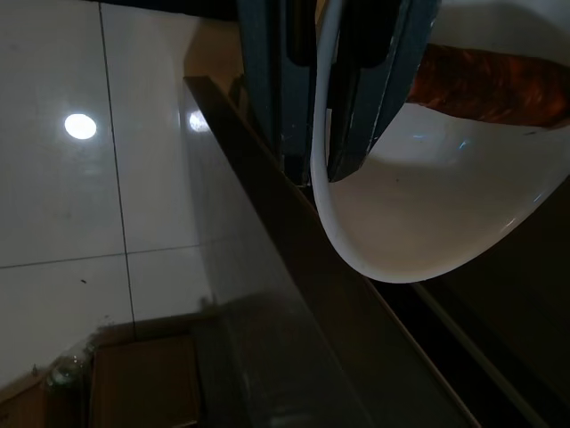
The real-world distance between the surface at 109,169 and the surface at 356,99 is approximately 752 millimeters.
From the viewpoint of this photo, the surface at 50,112 is 621 millimeters away.
The estimated depth of the surface at 356,99 from the camera is 71 millimeters.
Measured from the camera, the closer of the surface at 344,142 and the surface at 109,169 is the surface at 344,142.
Of the surface at 517,118 and the surface at 211,368, the one in front from the camera's view is the surface at 517,118.
A string stretched from the surface at 517,118 to the surface at 143,287 would measure 915 millimeters.
The z-distance from the camera to the surface at 143,287 is 898 millimeters.
